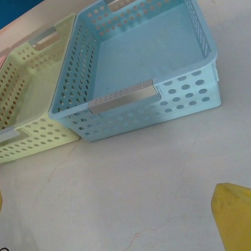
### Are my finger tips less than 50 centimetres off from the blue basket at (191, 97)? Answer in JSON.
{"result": true}

